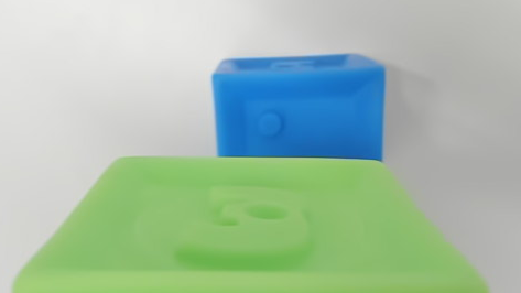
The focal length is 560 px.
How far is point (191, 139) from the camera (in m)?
0.229
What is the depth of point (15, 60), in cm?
22.2
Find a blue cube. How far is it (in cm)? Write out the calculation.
Position in the image: (311, 106)
Opposite edges: (215, 103), (383, 107)
Size in the image = √((383 − 215)² + (107 − 103)²) = 168 px
Actual size ≈ 5.3 cm
Distance from the camera = focal length × actual size / size in the image = 560 × 5.3 / 168 = 17.7 cm
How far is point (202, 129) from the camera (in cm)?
22.8
